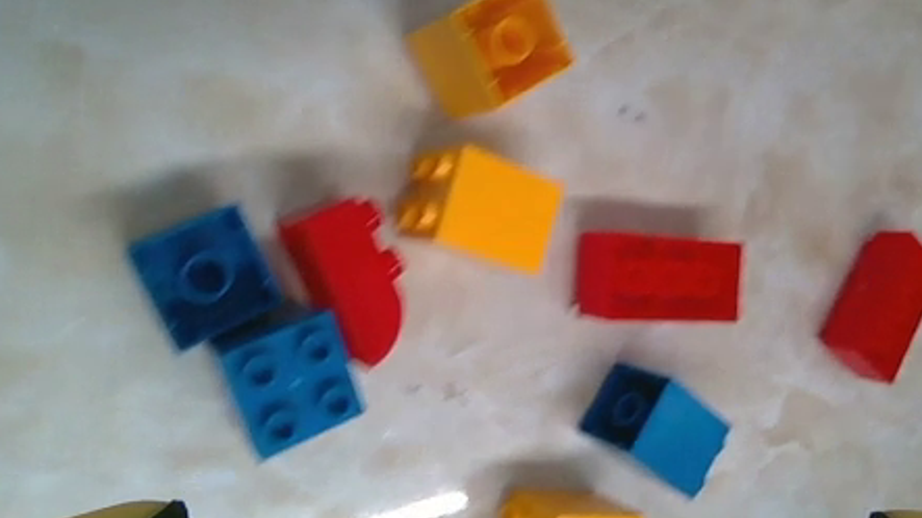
1. Relative to the loose bricks, is steering to the left a move toward or away from it? Format: JSON
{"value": "away from"}
2. To keep the loose bricks in the shot while discarding one half, right or left, which half goes? Format: JSON
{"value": "left"}
